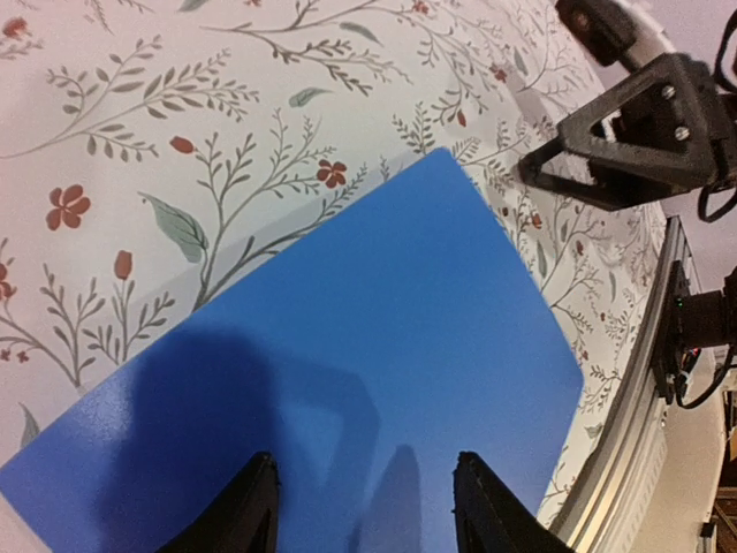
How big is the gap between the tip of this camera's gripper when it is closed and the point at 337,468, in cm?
2.5

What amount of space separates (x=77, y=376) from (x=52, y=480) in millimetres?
34

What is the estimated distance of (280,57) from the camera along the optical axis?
160 mm

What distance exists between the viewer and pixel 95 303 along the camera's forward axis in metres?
0.105

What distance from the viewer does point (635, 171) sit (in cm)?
14.9

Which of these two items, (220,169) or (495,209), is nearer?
(220,169)

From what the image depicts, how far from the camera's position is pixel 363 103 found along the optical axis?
179 millimetres

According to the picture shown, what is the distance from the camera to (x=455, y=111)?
0.215m

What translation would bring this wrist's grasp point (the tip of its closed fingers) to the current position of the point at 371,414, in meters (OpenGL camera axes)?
(0.002, 0.005, -0.032)

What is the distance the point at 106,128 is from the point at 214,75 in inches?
1.98

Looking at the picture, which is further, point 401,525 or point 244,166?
point 244,166

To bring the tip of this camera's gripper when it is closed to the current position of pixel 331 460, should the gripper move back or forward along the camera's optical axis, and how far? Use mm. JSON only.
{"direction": "forward", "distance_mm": 21}

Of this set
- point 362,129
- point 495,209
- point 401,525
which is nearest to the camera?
point 401,525

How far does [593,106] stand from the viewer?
0.494ft

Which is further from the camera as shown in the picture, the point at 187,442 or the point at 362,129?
the point at 362,129

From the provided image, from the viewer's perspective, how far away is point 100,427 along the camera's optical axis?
8.6 centimetres

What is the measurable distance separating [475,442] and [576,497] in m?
0.145

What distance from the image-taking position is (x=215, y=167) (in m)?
0.135

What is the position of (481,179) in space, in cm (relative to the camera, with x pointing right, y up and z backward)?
(6.6, 5.2, -21.2)

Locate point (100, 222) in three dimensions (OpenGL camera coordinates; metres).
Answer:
(-0.088, 0.016, -0.110)

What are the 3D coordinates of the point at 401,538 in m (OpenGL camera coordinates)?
(0.013, -0.094, -0.115)

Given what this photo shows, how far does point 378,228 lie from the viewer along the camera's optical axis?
15.0 centimetres

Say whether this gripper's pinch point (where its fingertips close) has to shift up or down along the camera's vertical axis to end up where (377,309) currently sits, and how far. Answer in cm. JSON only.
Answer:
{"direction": "up", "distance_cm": 3.9}

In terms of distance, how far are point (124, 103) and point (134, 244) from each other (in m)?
0.056

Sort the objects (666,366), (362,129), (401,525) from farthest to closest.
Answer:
(666,366), (362,129), (401,525)

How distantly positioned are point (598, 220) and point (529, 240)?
0.117 meters
